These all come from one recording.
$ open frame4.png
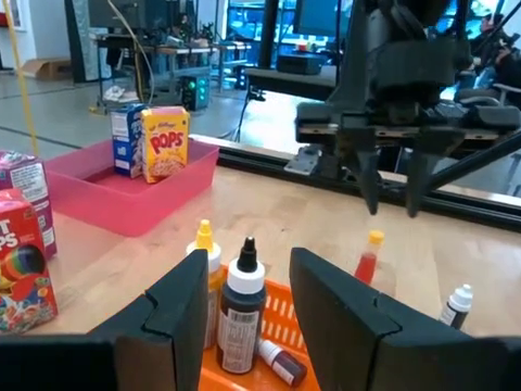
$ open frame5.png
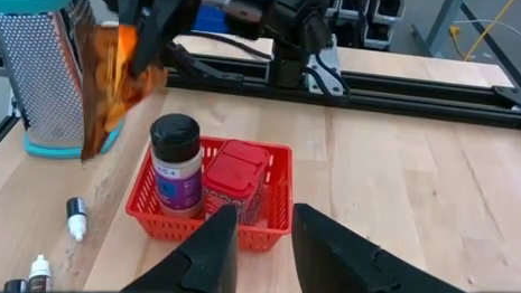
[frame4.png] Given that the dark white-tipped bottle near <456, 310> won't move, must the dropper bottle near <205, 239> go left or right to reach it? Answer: right
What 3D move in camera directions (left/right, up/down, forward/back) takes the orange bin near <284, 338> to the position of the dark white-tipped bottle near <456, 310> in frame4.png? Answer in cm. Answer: right 17.5cm; up 1.5cm; forward 3.0cm
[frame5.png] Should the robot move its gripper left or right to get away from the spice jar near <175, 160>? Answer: right
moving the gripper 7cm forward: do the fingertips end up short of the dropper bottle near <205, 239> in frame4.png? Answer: yes
